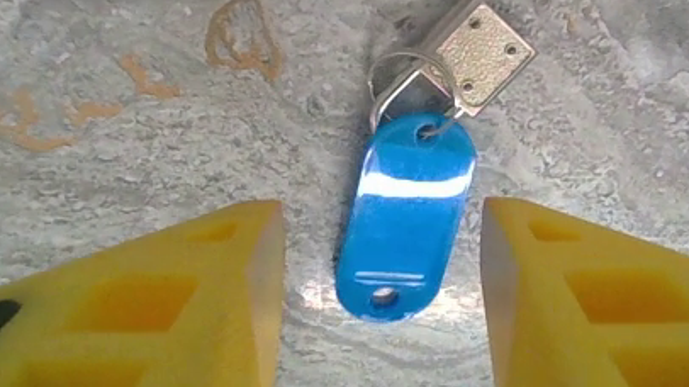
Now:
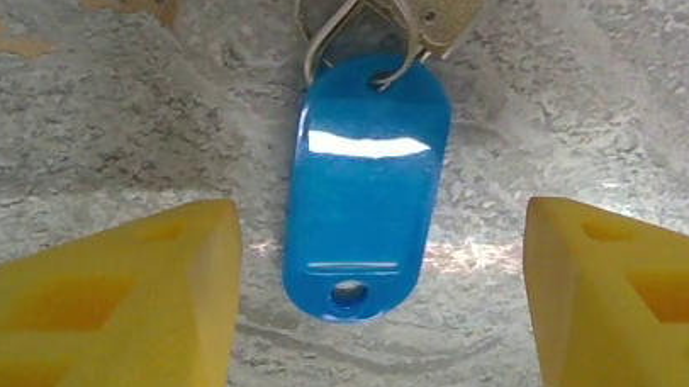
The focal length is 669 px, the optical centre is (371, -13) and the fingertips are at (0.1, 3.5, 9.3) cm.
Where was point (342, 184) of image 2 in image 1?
[390, 209]
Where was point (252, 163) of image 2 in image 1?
[319, 189]
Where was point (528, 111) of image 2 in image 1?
[532, 160]
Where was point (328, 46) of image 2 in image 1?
[389, 104]
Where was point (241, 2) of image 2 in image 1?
[326, 66]
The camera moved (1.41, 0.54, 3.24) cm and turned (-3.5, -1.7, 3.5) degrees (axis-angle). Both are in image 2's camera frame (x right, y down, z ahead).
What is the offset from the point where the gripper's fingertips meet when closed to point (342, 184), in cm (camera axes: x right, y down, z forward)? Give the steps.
Match in image 1: (390, 209)
Lens distortion: small
With the camera's turn undone = (390, 209) rotated by (3.5, 1.7, -3.5) degrees = (421, 163)
Parallax in x = 421 − 342 = 79 px
Pixels from centre = 421 − 371 = 50 px
Depth = (focal length × move right − pixels from centre × move ahead) ÷ parallax = (669 × 1.41 − 50 × 3.24) ÷ 79 = (943.29 − 162) ÷ 79 = 781.29 ÷ 79 = 9.9 cm
Right of the camera = (x − centre x) × depth ÷ focal length = (342 − 371) × 9.9 ÷ 669 = -0.4 cm
Down from the camera = (y − centre y) × depth ÷ focal length = (184 − (-13)) × 9.9 ÷ 669 = 2.9 cm
From the fingertips = (right, down, depth) − fingertips = (-0.4, 2.9, 9.9) − (0.1, 3.5, 9.3) = (-0.5, -0.6, 0.6) cm
Between the fingers? maybe
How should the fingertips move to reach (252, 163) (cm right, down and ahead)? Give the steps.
Match in image 1: (319, 189)
Lens distortion: small
With the camera's turn undone = (319, 189) rotated by (3.5, 1.7, -3.5) degrees = (351, 147)
Parallax in x = 351 − 252 = 99 px
Pixels from centre = 351 − 371 = -20 px
Depth = (focal length × move right − pixels from centre × move ahead) ÷ parallax = (669 × 1.41 − (-20) × 3.24) ÷ 99 = (943.29 − (-64.8)) ÷ 99 = 1008.09 ÷ 99 = 10.2 cm
Right of the camera = (x − centre x) × depth ÷ focal length = (252 − 371) × 10.2 ÷ 669 = -1.8 cm
Down from the camera = (y − centre y) × depth ÷ focal length = (163 − (-13)) × 10.2 ÷ 669 = 2.7 cm
From the fingertips = (right, down, depth) − fingertips = (-1.8, 2.7, 10.2) − (0.1, 3.5, 9.3) = (-1.9, -0.8, 0.9) cm
Between the fingers? maybe
